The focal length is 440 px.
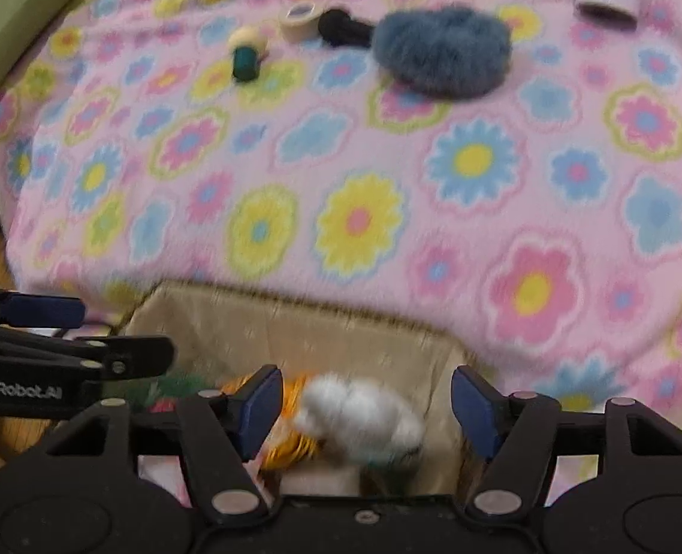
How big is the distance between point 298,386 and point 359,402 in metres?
0.091

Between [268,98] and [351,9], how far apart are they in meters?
0.149

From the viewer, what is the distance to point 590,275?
0.730 ft

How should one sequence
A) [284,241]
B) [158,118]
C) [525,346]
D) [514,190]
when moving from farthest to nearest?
1. [158,118]
2. [284,241]
3. [514,190]
4. [525,346]

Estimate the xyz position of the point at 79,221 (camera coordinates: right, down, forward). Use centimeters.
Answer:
(-23.9, -4.9, 35.5)

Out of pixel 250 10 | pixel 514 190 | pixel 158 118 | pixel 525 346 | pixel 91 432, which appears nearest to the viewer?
pixel 91 432

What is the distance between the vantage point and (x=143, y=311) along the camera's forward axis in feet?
0.975

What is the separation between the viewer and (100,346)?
14.7cm

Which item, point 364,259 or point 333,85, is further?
point 333,85

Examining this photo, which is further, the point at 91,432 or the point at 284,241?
the point at 284,241

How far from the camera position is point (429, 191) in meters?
0.267

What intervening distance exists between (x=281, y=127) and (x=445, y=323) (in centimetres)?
20.1

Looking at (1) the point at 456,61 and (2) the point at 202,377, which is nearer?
(1) the point at 456,61

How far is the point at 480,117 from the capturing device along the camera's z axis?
0.290 meters

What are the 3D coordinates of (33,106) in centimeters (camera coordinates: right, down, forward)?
(-38.6, -20.6, 43.0)

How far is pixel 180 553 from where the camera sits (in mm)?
45

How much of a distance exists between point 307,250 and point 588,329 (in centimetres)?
17.2

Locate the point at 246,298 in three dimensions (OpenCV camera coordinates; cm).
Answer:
(-6.2, 1.4, 28.9)

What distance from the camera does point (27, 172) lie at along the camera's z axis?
447 millimetres

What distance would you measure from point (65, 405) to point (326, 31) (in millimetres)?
366

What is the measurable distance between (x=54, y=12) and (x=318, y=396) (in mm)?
597

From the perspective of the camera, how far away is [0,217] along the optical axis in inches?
17.28

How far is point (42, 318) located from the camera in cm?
21.1
